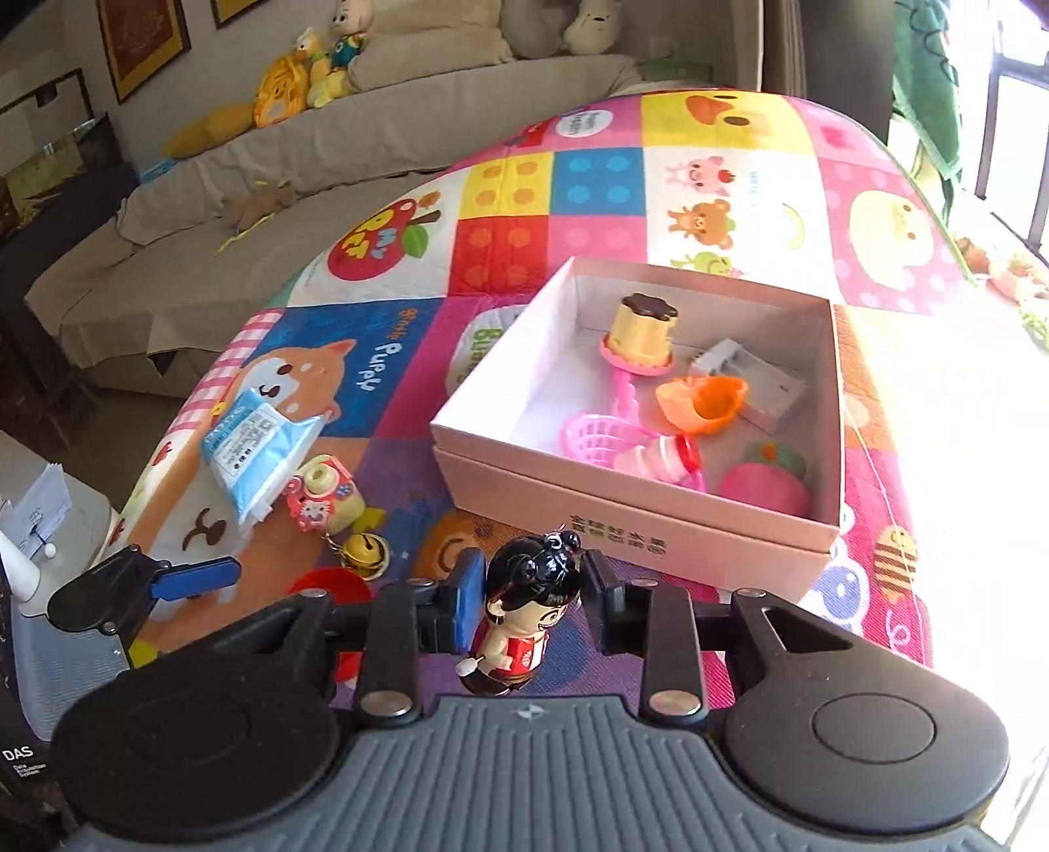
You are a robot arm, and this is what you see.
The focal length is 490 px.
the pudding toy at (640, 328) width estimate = 4.2 cm
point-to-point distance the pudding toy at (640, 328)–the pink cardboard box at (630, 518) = 15.3 cm
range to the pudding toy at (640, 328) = 31.7 cm
